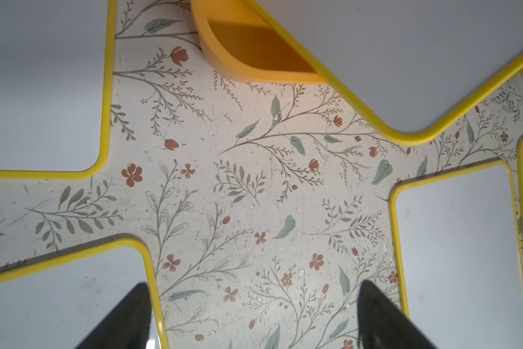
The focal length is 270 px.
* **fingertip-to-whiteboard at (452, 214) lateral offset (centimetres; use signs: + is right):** 25.4
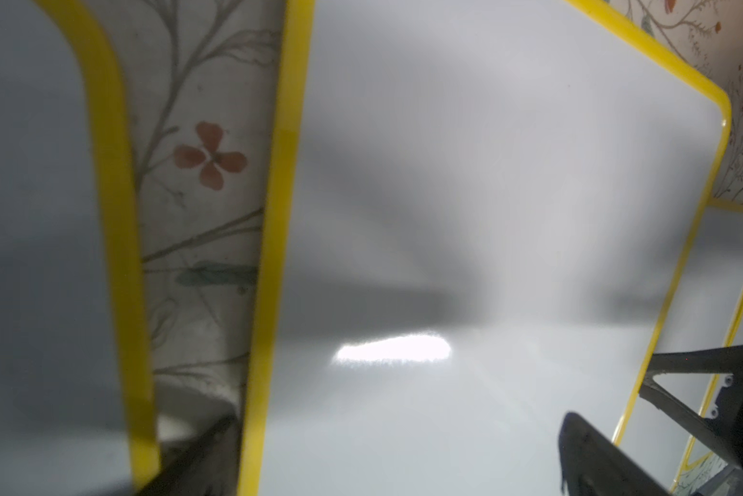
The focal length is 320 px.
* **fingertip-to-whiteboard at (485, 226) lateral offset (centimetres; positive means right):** 3.2
